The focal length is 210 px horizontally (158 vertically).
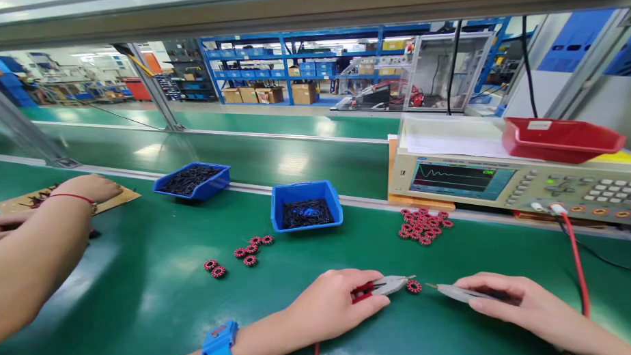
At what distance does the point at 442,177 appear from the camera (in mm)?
395

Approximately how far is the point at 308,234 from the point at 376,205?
0.541 feet

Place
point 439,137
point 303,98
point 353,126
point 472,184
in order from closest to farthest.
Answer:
1. point 472,184
2. point 439,137
3. point 353,126
4. point 303,98

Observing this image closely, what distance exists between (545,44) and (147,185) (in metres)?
1.67

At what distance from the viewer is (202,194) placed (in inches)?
19.45

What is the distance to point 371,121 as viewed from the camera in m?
1.19

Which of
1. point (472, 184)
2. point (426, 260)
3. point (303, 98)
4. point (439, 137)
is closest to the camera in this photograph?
point (426, 260)

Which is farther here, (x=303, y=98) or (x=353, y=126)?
(x=303, y=98)

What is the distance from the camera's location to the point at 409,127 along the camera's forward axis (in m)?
0.51

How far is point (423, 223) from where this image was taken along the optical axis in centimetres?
39.4

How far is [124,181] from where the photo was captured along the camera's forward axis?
64.2cm

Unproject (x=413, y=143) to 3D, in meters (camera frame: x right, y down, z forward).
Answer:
(0.199, -0.093, 0.418)

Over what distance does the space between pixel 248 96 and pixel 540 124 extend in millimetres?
5706

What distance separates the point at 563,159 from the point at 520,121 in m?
0.13

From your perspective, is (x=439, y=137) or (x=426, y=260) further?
(x=439, y=137)

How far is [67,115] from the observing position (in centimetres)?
618.1

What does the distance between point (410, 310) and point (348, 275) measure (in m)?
0.11

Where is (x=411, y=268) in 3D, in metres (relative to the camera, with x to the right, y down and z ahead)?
(0.144, 0.180, 0.324)

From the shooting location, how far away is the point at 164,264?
14.85 inches

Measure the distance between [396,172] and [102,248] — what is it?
0.58 metres

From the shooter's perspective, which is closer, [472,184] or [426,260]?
[426,260]

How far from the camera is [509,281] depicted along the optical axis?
0.24 metres

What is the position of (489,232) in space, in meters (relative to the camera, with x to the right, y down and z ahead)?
(0.307, 0.129, 0.368)
